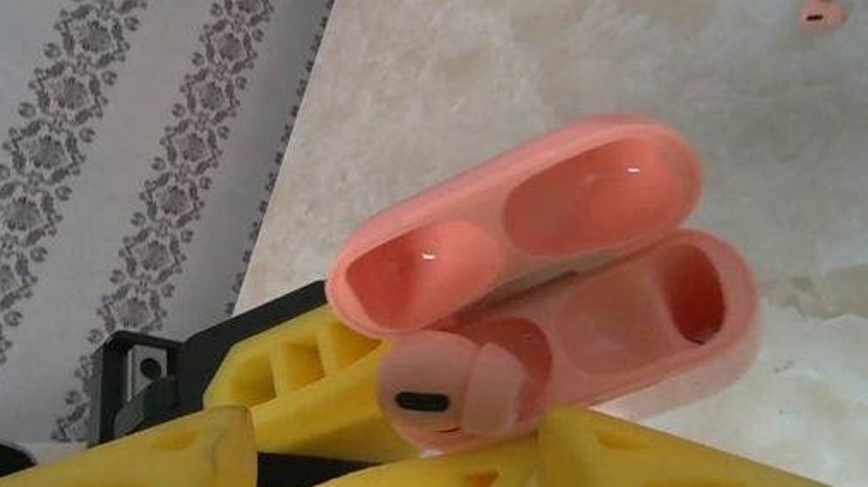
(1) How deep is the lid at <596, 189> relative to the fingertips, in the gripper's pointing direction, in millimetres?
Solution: 23 millimetres along the approach axis.
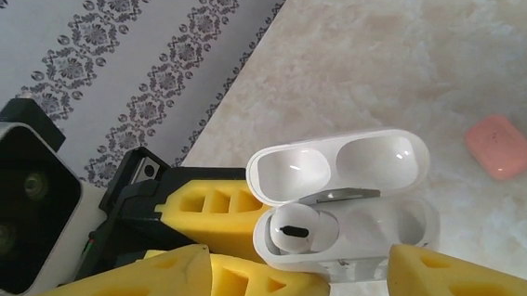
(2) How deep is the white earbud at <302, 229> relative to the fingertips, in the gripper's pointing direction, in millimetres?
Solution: 19 millimetres along the approach axis.
